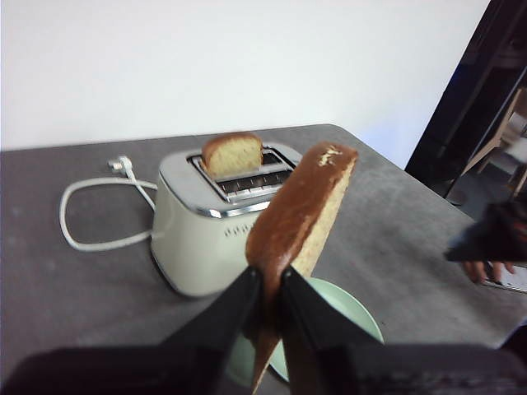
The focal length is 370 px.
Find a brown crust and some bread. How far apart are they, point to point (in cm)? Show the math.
Brown crust: pixel (211, 146), depth: about 52.3 cm
Bread: pixel (231, 154), depth: about 54.5 cm
Difference in the image plane: about 2.8 cm
Depth difference = 54.5 - 52.3 = 2.2 cm
Distance = sqrt(difference in the image plane^2 + depth difference^2) = sqrt(2.8^2 + 2.2^2) = 3.6 cm
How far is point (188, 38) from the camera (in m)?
0.825
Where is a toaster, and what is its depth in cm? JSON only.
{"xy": [206, 216], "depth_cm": 45.6}
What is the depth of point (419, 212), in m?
0.935
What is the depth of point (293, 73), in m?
1.066
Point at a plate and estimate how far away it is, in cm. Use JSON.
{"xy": [341, 300], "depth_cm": 61.2}
